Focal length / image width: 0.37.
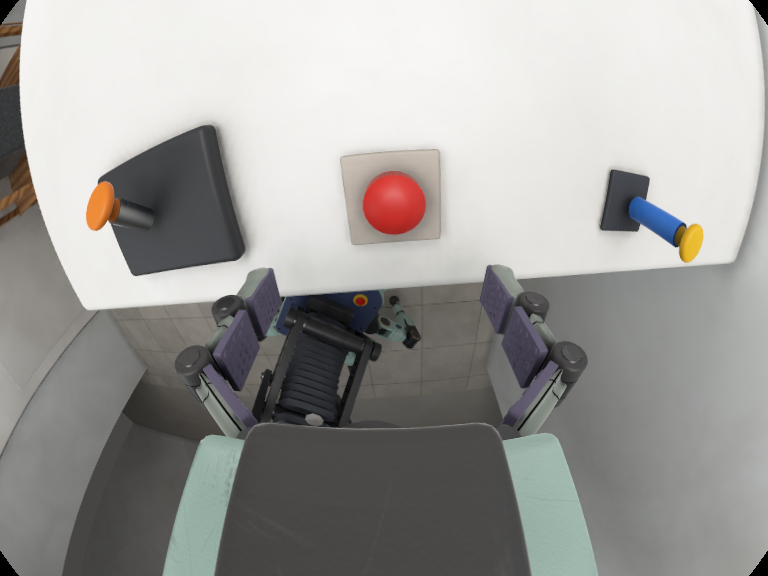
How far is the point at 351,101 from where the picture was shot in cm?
12.7

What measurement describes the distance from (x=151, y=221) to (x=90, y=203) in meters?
0.05

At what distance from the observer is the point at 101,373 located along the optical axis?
3.898 feet

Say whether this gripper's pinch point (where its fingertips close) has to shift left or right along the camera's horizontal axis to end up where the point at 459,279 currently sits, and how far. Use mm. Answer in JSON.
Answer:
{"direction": "right", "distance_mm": 55}

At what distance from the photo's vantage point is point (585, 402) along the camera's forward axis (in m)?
0.61

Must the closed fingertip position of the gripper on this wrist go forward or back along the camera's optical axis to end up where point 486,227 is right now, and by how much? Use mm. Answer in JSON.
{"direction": "forward", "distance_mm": 29}

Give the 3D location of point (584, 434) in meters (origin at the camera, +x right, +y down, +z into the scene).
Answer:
(0.579, 0.423, 0.586)

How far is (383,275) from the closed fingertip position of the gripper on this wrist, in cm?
4.9

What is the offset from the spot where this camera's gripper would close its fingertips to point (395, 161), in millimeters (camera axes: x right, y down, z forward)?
(8, -67, 3)

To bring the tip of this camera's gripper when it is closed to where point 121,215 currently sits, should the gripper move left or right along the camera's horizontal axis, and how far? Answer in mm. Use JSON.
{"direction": "left", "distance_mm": 147}

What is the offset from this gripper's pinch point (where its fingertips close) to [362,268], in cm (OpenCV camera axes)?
(-1.2, -1.1, 4.6)

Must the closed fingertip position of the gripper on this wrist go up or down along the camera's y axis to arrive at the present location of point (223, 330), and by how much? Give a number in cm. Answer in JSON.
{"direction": "down", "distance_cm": 1.8}

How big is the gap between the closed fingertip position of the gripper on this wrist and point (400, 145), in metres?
0.08

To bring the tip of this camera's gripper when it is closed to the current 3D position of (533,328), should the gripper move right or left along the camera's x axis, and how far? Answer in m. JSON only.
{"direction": "right", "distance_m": 0.058}

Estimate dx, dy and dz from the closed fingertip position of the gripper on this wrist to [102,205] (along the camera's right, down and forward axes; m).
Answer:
(-0.145, -0.041, -0.051)

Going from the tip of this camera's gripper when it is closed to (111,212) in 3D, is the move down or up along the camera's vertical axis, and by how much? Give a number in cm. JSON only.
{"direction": "up", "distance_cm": 4.0}

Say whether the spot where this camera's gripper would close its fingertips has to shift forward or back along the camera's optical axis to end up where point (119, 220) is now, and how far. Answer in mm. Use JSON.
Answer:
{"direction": "back", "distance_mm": 34}

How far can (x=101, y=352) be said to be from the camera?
1225 millimetres

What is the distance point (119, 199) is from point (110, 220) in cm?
1.3

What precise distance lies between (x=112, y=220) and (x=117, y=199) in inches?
0.49
